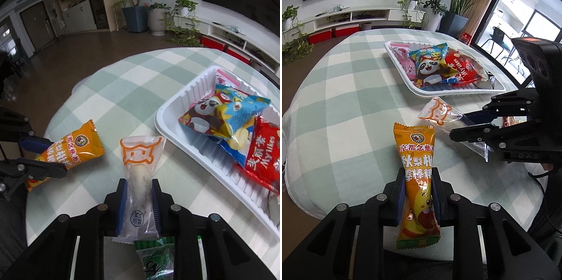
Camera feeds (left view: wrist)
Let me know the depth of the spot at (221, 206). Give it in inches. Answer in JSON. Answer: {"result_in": 4.2}
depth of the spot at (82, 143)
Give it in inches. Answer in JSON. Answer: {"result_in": 4.8}
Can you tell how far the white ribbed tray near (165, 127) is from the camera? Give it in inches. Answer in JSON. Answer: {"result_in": 5.0}
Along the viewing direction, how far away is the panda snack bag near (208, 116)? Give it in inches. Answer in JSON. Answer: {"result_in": 4.4}
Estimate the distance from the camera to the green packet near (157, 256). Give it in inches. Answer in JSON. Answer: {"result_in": 3.2}
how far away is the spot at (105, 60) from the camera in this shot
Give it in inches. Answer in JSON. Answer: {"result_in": 49.5}
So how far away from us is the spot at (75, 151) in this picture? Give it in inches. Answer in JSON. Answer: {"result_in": 4.6}
